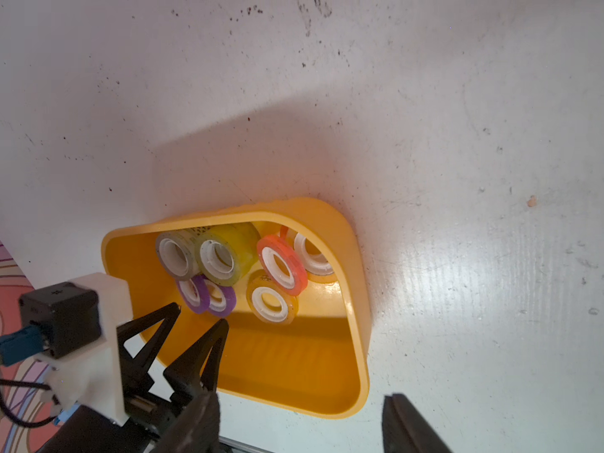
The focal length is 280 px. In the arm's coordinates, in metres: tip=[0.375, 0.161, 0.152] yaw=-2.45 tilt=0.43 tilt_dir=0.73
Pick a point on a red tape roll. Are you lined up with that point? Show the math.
Red tape roll: at (273, 248)
Where the gripper would land: (389, 240)
Error right in the image: about -0.085 m
Error up in the image: about -0.014 m
Image right, in the arm's axes = (cos(yaw), sin(yaw)) = (cos(-2.45), sin(-2.45)) = (-0.770, -0.638)
Image up, in the arm's axes = (-sin(yaw), cos(yaw)) = (0.638, -0.770)
Move = error right * image right + error up * image up = -0.085 * (-0.770, -0.638) + (-0.014) * (0.638, -0.770) = (0.057, 0.065) m
Goal = tip + move = (0.375, 0.161) + (0.057, 0.065) = (0.432, 0.226) m
Length of the move = sqrt(0.057^2 + 0.065^2) = 0.086 m
Lined up (within 0.02 m)? 0.086 >= 0.02, so no
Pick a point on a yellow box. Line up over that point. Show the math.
Yellow box: at (295, 367)
Where the gripper would land: (389, 240)
Error right in the image: about -0.066 m
Error up in the image: about -0.126 m
Image right, in the arm's axes = (cos(yaw), sin(yaw)) = (cos(-2.45), sin(-2.45)) = (-0.770, -0.638)
Image up, in the arm's axes = (-sin(yaw), cos(yaw)) = (0.638, -0.770)
Move = error right * image right + error up * image up = -0.066 * (-0.770, -0.638) + (-0.126) * (0.638, -0.770) = (-0.030, 0.139) m
Goal = tip + move = (0.375, 0.161) + (-0.030, 0.139) = (0.345, 0.300) m
Length of the move = sqrt((-0.030)^2 + 0.139^2) = 0.142 m
Lined up before moving (within 0.02 m)? 0.142 >= 0.02, so no
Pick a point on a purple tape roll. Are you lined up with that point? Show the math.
Purple tape roll: at (195, 293)
Where the gripper would land: (389, 240)
Error right in the image: about -0.185 m
Error up in the image: about -0.086 m
Image right, in the arm's axes = (cos(yaw), sin(yaw)) = (cos(-2.45), sin(-2.45)) = (-0.770, -0.638)
Image up, in the arm's axes = (-sin(yaw), cos(yaw)) = (0.638, -0.770)
Move = error right * image right + error up * image up = -0.185 * (-0.770, -0.638) + (-0.086) * (0.638, -0.770) = (0.088, 0.184) m
Goal = tip + move = (0.375, 0.161) + (0.088, 0.184) = (0.463, 0.345) m
Length of the move = sqrt(0.088^2 + 0.184^2) = 0.204 m
Lined up (within 0.02 m)? 0.204 >= 0.02, so no
